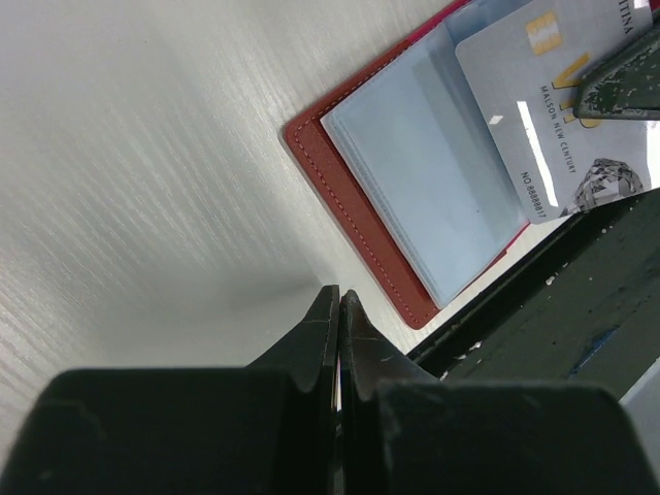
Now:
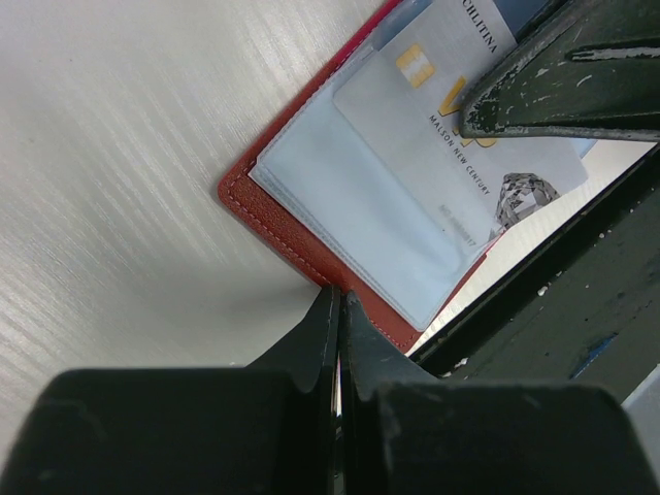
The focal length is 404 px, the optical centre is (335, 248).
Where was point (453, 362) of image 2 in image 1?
[467, 346]
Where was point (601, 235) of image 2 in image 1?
[604, 230]
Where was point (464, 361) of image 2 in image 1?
[478, 344]
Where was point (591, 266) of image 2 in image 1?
[594, 260]
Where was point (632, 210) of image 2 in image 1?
[632, 208]
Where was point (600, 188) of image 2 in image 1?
hidden
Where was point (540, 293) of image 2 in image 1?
[548, 282]
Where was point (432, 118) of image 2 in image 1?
moved
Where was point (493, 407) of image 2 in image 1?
on the gripper
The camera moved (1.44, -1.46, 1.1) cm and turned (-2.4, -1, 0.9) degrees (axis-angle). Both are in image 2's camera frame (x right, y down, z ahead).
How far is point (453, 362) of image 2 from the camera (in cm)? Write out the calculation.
In image 1: (467, 346)
Lens distortion: small
Corrected for the turn = (467, 346) rotated by (2.4, 1, -0.9) degrees = (475, 327)
Shift in y = 327 − 362 = -35 px
Pixels from centre = 327 − 248 = 79 px
Depth = (focal length × move down − pixels from centre × move ahead) / shift = (404 × (-1.46) − 79 × 1.1) / (-35) = (-589.84 − 86.9) / (-35) = -676.74 / (-35) = 19.3 cm
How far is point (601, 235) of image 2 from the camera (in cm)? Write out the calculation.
In image 1: (604, 230)
Lens distortion: small
Corrected for the turn = (604, 230) rotated by (2.4, 1, -0.9) degrees = (615, 208)
Shift in y = 208 − 235 = -27 px
Pixels from centre = 208 − 248 = -40 px
Depth = (focal length × move down − pixels from centre × move ahead) / shift = (404 × (-1.46) − (-40) × 1.1) / (-27) = (-589.84 − (-44)) / (-27) = -545.84 / (-27) = 20.2 cm
